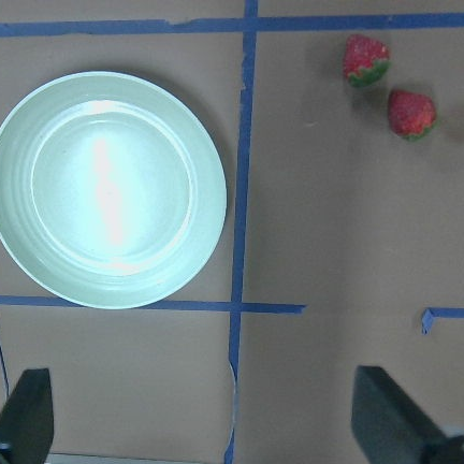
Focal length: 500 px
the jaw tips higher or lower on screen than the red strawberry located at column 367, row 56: lower
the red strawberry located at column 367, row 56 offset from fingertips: right: 12.4 cm / up: 13.5 cm / forward: 22.5 cm
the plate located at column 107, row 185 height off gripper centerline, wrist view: up: 4.2 cm
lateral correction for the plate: left
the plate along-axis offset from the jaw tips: 27.4 cm
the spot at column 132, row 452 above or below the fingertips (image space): below
